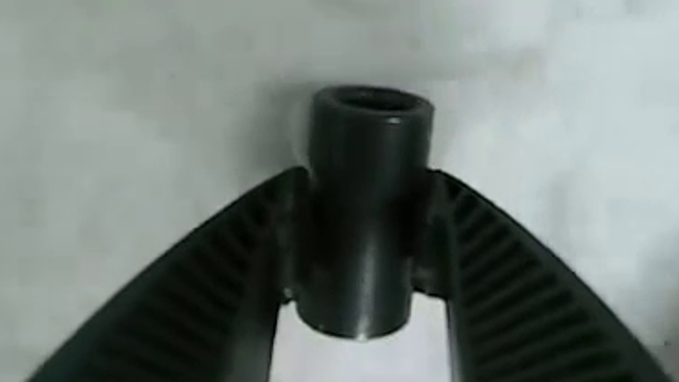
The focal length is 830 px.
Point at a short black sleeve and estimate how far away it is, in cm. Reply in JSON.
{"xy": [367, 228], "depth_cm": 12.1}
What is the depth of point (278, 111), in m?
0.14
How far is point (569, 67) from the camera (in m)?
0.15
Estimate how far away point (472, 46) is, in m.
0.14
